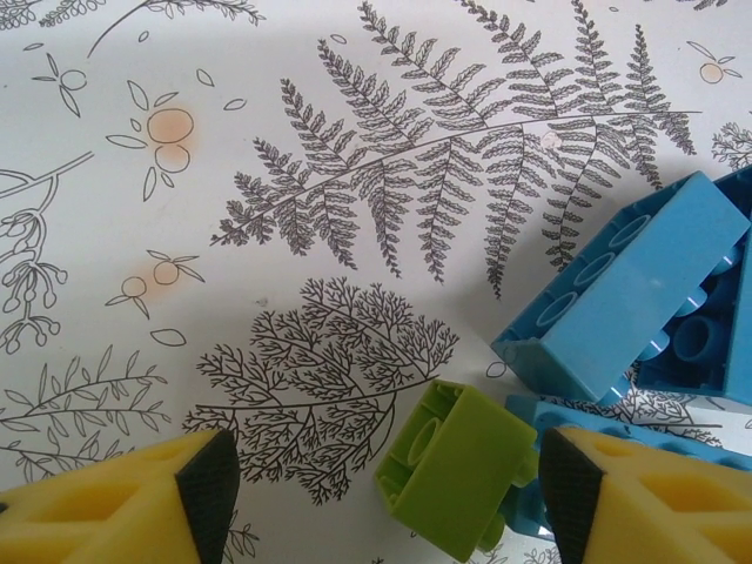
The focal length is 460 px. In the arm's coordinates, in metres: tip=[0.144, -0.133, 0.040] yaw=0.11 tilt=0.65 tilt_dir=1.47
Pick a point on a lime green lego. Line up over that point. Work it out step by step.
Lime green lego: at (452, 470)
Going straight down, the gripper lands at: (370, 430)
Offset right in the image: about 0.014 m
Offset up in the image: about -0.005 m
Image right, in the arm's axes = (cos(yaw), sin(yaw)) = (cos(0.11), sin(0.11)) = (0.994, 0.110)
Image up, in the arm's axes = (-sin(yaw), cos(yaw)) = (-0.110, 0.994)
Move = offset right * image right + offset up * image up = 0.014 * (0.994, 0.110) + (-0.005) * (-0.110, 0.994) = (0.014, -0.003) m
Target = tip + move = (0.144, -0.133) + (0.014, -0.003) = (0.158, -0.136) m
Distance to move = sqrt(0.014^2 + (-0.003)^2) = 0.014 m
Already lined up (within 0.02 m)? 0.014 < 0.02, so yes
